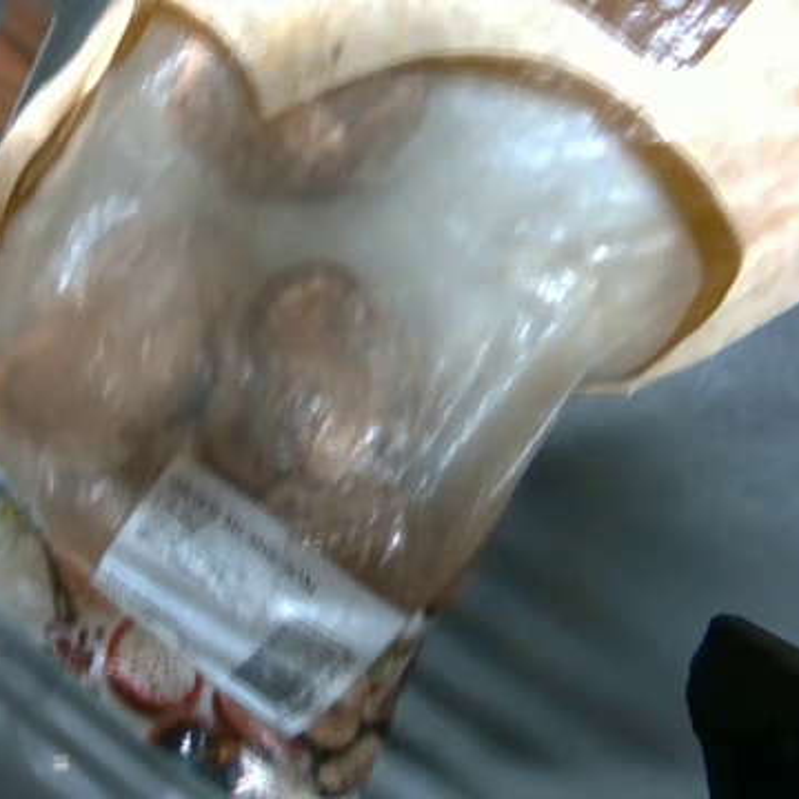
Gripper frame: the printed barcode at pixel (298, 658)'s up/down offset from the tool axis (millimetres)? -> Down: 24 mm.
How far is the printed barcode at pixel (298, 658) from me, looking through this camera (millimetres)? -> Approximately 126 mm.
